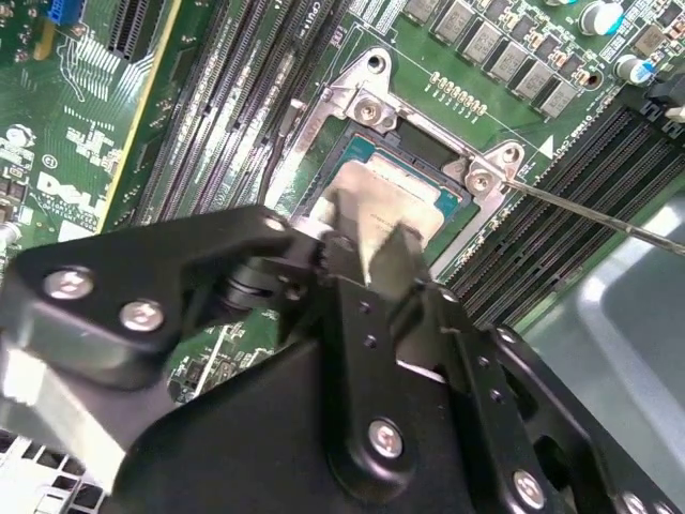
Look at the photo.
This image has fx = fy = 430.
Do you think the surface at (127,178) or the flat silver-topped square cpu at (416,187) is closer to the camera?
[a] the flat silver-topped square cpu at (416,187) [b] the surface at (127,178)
b
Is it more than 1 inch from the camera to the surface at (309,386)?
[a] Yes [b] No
a
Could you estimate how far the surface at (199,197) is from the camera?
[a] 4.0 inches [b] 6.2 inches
b
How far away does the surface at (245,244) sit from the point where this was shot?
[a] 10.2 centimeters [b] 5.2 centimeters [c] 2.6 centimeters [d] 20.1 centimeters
a
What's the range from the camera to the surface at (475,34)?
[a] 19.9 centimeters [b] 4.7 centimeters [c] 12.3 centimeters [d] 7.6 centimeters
c
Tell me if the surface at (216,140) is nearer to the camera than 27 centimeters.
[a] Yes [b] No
a
